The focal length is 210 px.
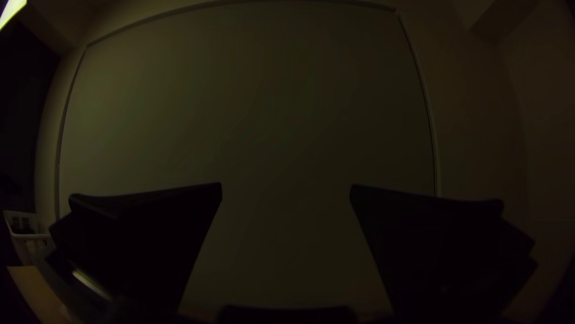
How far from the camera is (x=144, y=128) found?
24.32 inches

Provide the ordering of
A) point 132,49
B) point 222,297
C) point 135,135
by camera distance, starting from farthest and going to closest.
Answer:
1. point 132,49
2. point 135,135
3. point 222,297

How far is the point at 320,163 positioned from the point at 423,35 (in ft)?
2.560

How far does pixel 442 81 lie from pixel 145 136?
1177 mm

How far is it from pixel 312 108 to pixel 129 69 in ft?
2.667

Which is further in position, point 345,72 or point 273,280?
point 345,72

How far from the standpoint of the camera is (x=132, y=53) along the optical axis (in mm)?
705

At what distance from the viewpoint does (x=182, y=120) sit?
0.625m

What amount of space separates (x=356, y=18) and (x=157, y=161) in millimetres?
958

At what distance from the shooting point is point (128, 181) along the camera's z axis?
57.0 centimetres

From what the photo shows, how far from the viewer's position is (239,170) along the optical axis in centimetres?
59.1

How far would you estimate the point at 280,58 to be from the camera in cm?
68.5

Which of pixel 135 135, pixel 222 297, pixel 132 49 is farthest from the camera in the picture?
pixel 132 49

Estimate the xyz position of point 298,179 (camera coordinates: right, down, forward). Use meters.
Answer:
(0.035, 0.122, 0.588)

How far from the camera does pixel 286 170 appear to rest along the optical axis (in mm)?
594

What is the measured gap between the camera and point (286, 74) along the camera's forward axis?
669mm

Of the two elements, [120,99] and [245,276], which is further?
[120,99]

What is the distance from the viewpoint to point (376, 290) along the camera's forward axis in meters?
0.492

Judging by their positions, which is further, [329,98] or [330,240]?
[329,98]

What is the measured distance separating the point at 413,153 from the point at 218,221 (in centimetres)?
66.7

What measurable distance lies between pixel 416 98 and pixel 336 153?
0.398 metres

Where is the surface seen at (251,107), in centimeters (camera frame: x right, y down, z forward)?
(-11.1, -9.4, 63.8)

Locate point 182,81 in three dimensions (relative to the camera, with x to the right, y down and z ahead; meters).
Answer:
(-0.375, -0.202, 0.662)
